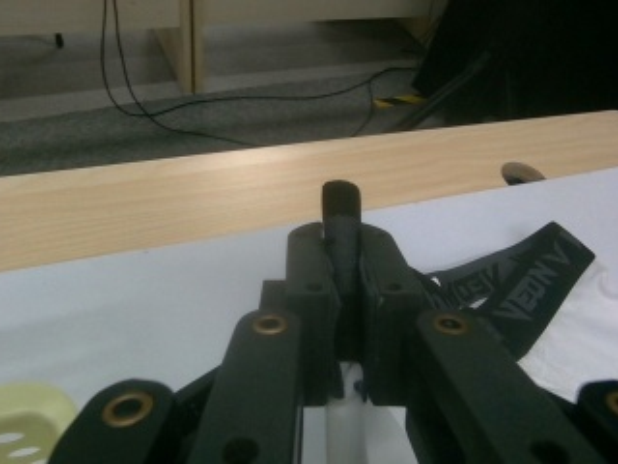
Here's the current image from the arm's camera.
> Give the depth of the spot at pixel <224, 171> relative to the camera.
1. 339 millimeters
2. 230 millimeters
1
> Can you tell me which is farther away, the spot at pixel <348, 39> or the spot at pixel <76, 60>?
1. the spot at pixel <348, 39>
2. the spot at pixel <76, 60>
1
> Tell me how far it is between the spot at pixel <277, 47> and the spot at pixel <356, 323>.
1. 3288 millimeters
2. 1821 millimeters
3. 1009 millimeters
2
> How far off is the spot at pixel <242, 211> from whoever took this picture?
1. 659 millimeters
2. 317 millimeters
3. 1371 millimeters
2
